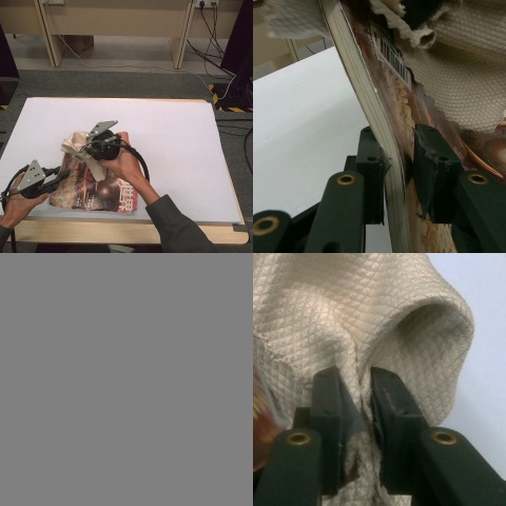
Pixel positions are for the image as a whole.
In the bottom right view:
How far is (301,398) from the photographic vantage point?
3.80 inches

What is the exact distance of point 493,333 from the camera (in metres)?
0.329

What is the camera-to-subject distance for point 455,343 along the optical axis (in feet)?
0.330

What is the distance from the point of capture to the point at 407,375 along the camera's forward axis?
106 millimetres

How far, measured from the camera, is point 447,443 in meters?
0.069

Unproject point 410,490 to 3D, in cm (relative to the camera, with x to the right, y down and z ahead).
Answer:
(0.7, 2.9, 7.8)

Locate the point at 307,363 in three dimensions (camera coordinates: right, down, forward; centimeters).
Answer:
(-2.5, -0.6, 9.8)

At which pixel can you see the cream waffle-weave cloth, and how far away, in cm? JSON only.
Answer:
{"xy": [338, 297], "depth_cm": 10.8}

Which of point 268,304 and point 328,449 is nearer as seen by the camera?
point 328,449

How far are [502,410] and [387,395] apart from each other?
224 mm

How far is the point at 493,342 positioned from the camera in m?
0.323

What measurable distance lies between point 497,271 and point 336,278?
339 millimetres

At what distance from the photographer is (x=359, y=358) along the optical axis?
3.76 inches

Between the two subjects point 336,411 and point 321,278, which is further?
point 321,278

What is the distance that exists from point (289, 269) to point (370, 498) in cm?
8.0

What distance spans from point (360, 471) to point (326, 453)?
16 millimetres

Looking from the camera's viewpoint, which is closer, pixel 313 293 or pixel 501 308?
pixel 313 293

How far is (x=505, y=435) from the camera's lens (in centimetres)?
26.8
